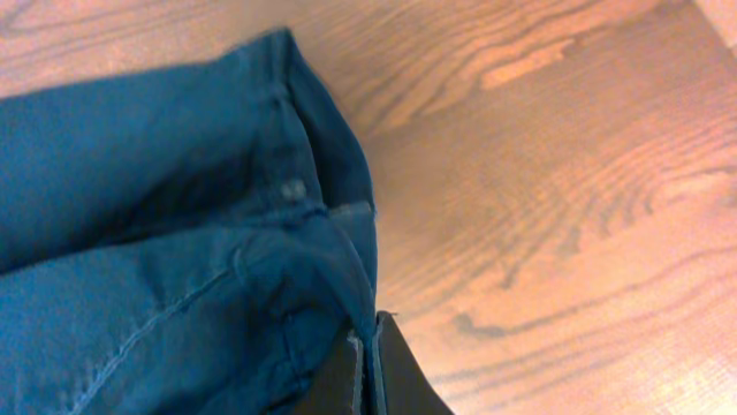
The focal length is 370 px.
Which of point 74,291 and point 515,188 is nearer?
point 74,291

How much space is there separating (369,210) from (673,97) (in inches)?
13.58

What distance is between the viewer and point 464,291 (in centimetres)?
33.1

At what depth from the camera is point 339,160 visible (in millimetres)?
327

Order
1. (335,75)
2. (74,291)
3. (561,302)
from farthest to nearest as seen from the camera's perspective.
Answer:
1. (335,75)
2. (561,302)
3. (74,291)

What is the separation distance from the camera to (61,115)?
1.059 ft

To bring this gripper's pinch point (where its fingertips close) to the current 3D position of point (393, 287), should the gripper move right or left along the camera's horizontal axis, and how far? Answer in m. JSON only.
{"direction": "right", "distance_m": 0.025}

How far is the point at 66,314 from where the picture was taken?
0.28m

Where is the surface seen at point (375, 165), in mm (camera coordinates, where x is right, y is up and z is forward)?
(10, 38, 352)

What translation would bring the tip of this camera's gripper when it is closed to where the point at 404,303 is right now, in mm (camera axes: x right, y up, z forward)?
(35, -50, 231)

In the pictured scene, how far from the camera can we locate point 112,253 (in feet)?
0.98

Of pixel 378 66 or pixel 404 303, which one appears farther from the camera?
pixel 378 66

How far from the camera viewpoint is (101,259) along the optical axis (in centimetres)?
29.8

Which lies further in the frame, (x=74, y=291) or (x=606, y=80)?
(x=606, y=80)

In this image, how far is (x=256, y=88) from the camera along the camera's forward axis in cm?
33.6

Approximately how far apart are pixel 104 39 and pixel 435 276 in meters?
0.39

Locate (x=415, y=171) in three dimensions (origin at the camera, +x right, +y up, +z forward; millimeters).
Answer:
(47, 33, 353)

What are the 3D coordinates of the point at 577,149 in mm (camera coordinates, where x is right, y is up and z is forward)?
(210, 56, 368)

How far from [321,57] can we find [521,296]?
297 millimetres

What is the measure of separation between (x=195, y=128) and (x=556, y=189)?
1.103 ft

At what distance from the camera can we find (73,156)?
1.020ft

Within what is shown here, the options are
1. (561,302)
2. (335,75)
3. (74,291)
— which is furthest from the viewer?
(335,75)

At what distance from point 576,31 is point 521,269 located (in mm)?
266

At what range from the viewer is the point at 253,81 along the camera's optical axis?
1.111ft

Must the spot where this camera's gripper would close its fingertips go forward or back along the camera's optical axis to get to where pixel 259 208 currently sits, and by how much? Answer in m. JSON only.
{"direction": "forward", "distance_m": 0.215}

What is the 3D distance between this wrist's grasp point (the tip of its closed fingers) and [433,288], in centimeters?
24.6

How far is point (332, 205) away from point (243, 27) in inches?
8.37
